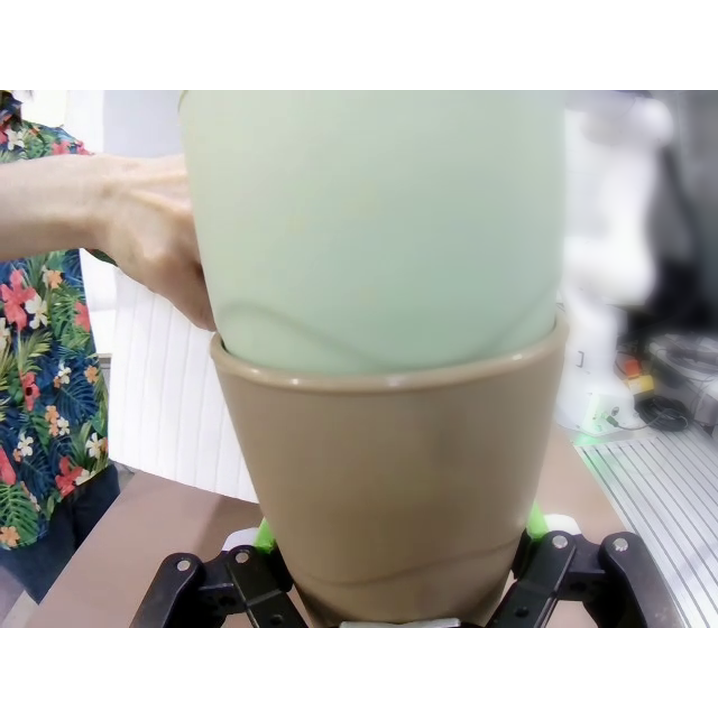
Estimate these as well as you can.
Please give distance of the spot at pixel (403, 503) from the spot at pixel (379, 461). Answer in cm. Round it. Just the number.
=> 1
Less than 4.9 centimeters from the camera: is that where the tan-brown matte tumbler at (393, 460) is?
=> No
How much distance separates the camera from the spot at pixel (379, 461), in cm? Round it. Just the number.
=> 7
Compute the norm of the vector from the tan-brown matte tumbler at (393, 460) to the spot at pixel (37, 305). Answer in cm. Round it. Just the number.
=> 62
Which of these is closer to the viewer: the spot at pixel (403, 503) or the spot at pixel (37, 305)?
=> spot at pixel (403, 503)
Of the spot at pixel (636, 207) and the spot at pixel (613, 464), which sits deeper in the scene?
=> spot at pixel (613, 464)
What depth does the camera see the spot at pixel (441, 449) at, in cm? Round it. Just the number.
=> 7
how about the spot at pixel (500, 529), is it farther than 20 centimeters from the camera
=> No
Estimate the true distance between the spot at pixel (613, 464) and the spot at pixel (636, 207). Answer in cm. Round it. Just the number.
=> 50
